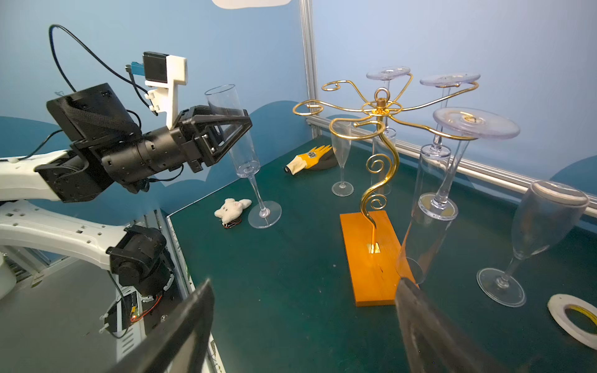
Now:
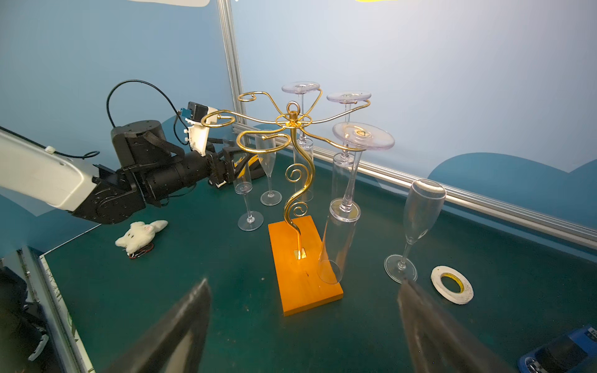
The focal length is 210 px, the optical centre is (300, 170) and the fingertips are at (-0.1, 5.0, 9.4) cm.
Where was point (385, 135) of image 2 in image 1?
[505, 121]
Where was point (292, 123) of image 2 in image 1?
[379, 111]
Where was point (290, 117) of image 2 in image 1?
[377, 105]
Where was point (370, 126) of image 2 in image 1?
[482, 111]
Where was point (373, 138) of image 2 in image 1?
[488, 125]
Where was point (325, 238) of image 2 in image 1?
[407, 236]
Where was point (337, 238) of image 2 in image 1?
[422, 238]
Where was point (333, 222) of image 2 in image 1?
[418, 219]
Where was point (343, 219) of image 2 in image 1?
[435, 216]
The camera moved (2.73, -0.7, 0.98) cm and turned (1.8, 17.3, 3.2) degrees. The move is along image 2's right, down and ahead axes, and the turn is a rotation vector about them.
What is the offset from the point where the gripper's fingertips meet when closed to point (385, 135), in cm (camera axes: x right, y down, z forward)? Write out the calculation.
Same point in image 1: (505, 121)
Lens distortion: small
Without the rotation = (505, 121) rotated by (-1.8, -17.3, -3.2) degrees = (404, 129)
Disparity in x = 404 - 385 = 19 px
Pixels from centre = 404 - 300 = 104 px
Depth = (focal length × move right - pixels from centre × move ahead) / disparity = (210 × 2.73 - 104 × 0.98) / 19 = (573.3 - 101.92) / 19 = 471.38 / 19 = 24.8 cm
Right of the camera ≈ 10.1 cm
Down from the camera ≈ -3.9 cm
Offset = (right, down, depth) - fingertips = (10.1, -3.9, 24.8) - (-0.1, 5.0, 9.4) = (10.2, -8.9, 15.4) cm
Is that point where the fingertips would close? no
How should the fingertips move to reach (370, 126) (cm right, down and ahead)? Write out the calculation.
Same point in image 1: (482, 111)
Lens distortion: small
Without the rotation = (482, 111) rotated by (-1.8, -17.3, -3.2) degrees = (388, 121)
Disparity in x = 388 - 370 = 18 px
Pixels from centre = 388 - 300 = 88 px
Depth = (focal length × move right - pixels from centre × move ahead) / disparity = (210 × 2.73 - 88 × 0.98) / 18 = (573.3 - 86.24) / 18 = 487.06 / 18 = 27.1 cm
Right of the camera ≈ 9.1 cm
Down from the camera ≈ -5.4 cm
Offset = (right, down, depth) - fingertips = (9.1, -5.4, 27.1) - (-0.1, 5.0, 9.4) = (9.2, -10.4, 17.7) cm
Is that point where the fingertips would close? no
